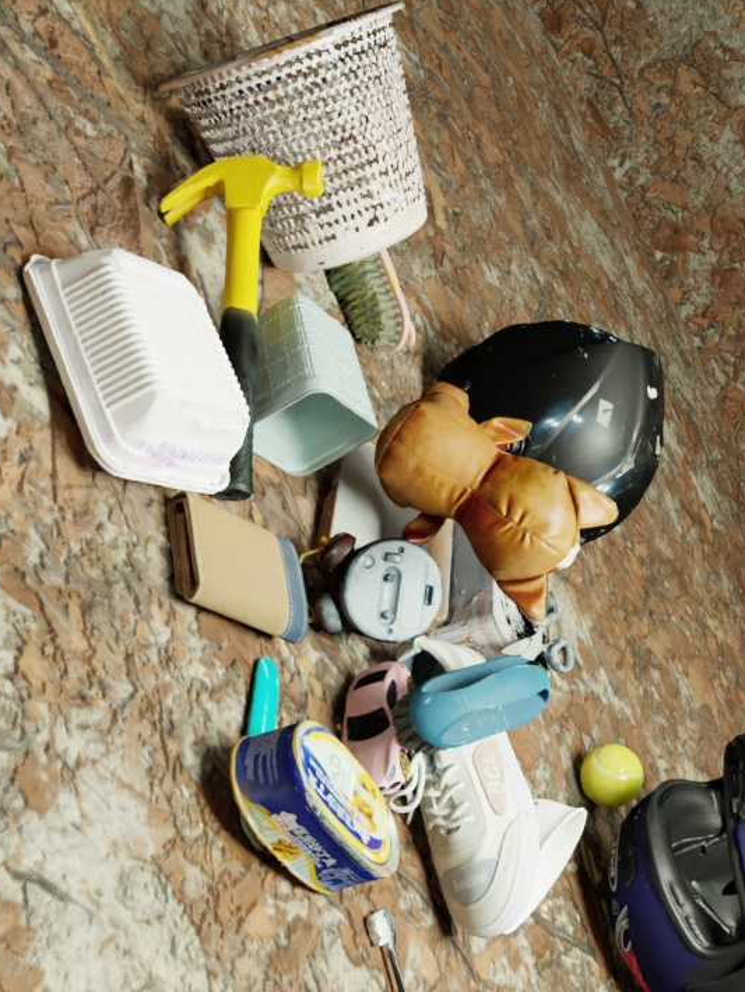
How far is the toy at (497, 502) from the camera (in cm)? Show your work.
Edge pixels: (385, 425), (571, 562)
Real span parallel to the image plane ≈ 19.2 cm
Apparent span = √((571 − 385)² + (562 − 425)²) = 231 px
Focal length ≈ 1280 px
Distance = focal length × real span / apparent span = 1280 × 19.2 / 231 = 106.4 cm
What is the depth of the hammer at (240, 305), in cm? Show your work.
Edge pixels: (304, 161), (223, 499)
Real span parallel to the image plane ≈ 27.1 cm
Apparent span = √((304 − 223)² + (499 − 161)²) = 348 px
Distance = focal length × real span / apparent span = 1280 × 27.1 / 348 = 99.7 cm
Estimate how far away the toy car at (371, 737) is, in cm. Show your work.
Edge pixels: (389, 661), (386, 796)
Real span parallel to the image plane ≈ 10.1 cm
Apparent span = √((389 − 386)² + (796 − 661)²) = 135 px
Distance = focal length × real span / apparent span = 1280 × 10.1 / 135 = 95.8 cm
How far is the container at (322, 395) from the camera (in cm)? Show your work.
Edge pixels: (303, 294), (303, 476)
Real span parallel to the image plane ≈ 14.9 cm
Apparent span = 476 − 294 = 182 px
Distance = focal length × real span / apparent span = 1280 × 14.9 / 182 = 104.8 cm
